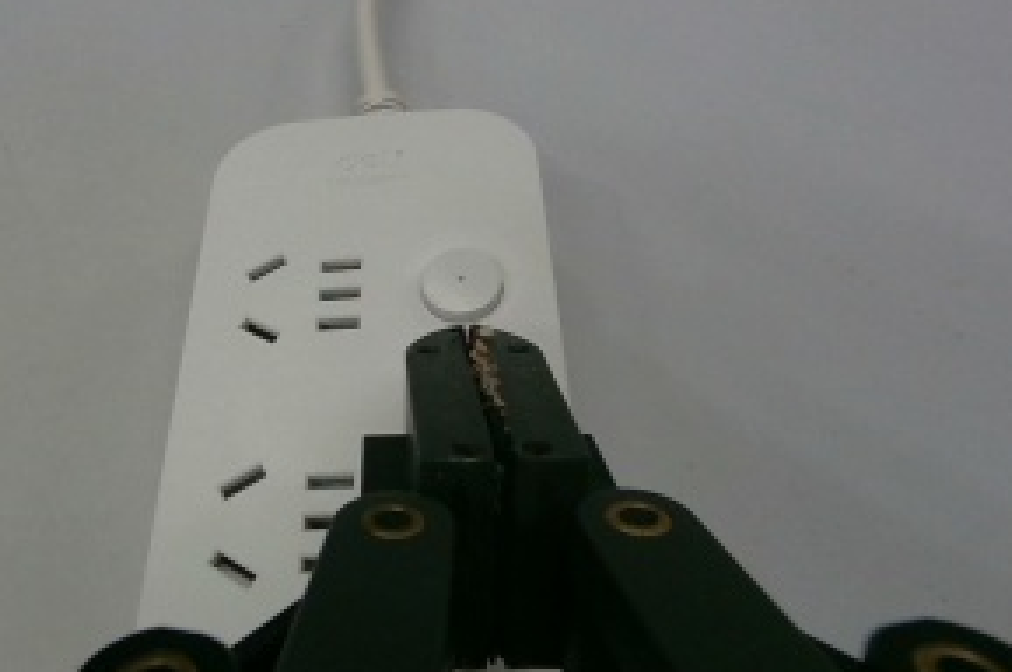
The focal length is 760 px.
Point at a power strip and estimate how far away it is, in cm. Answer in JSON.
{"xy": [376, 243], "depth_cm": 13.9}
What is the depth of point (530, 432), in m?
0.076
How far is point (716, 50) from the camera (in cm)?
19.9
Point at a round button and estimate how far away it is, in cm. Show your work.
Position in the image: (463, 274)
Edge pixels: (421, 285), (502, 285)
Size in the image = 502 - 421 = 81 px
Real size ~ 1.4 cm
Depth = focal length * real size / size in the image = 760 * 1.4 / 81 = 13.1 cm
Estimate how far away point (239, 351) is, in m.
0.131
